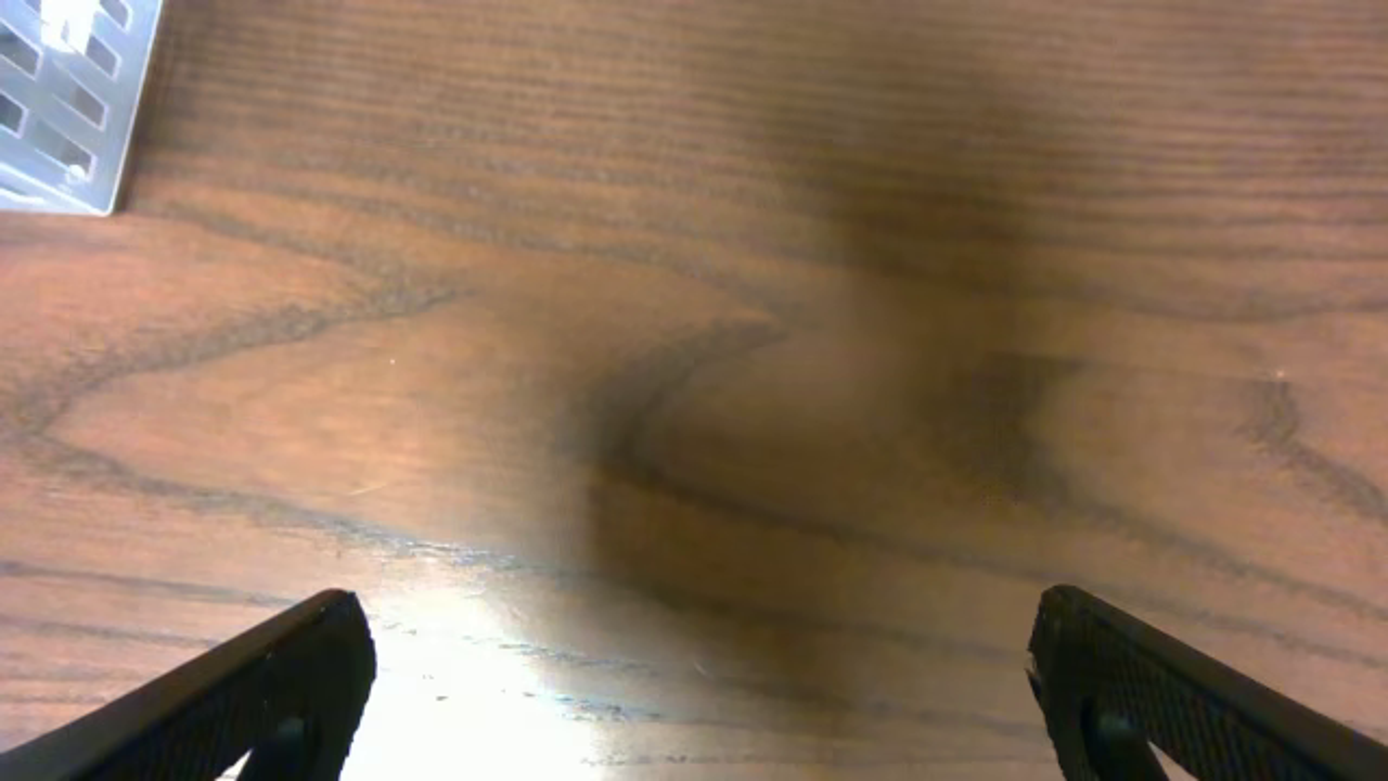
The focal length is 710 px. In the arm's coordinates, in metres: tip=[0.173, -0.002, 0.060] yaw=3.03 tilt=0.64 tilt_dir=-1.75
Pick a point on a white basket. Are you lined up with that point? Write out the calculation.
White basket: at (74, 42)
Where the gripper would land if lowered vertically: (673, 600)
Gap right in the picture ≈ -0.140 m
Gap up in the picture ≈ 0.125 m
Picture right, in the arm's axes = (cos(yaw), sin(yaw)) = (cos(3.03), sin(3.03)) = (-0.994, 0.111)
Picture up, in the arm's axes = (-sin(yaw), cos(yaw)) = (-0.111, -0.994)
Move = gap right * picture right + gap up * picture up = -0.140 * (-0.994, 0.111) + 0.125 * (-0.111, -0.994) = (0.125, -0.140) m
Goal = tip + move = (0.173, -0.002) + (0.125, -0.140) = (0.298, -0.142) m
Length of the move = sqrt(0.125^2 + (-0.140)^2) = 0.188 m
Lined up (within 0.02 m)? 0.188 >= 0.02, so no
